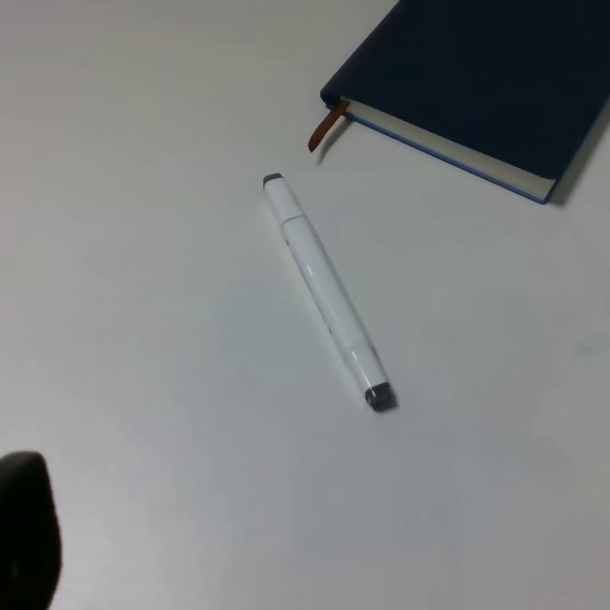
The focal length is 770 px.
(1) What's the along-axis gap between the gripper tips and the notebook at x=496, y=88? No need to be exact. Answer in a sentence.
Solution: Along where the gripper points, the separation between its tips and the notebook at x=496, y=88 is 0.39 m.
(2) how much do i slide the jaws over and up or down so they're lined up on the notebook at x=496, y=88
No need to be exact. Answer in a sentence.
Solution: Aiming the tool tip at the notebook at x=496, y=88 without moving forward requires 0.09 m right and 0.01 m up.
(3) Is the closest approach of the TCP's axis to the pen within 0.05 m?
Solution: No.
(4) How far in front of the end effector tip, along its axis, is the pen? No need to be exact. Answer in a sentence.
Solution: The approach depth from the fingertips to the pen is about 0.26 m.
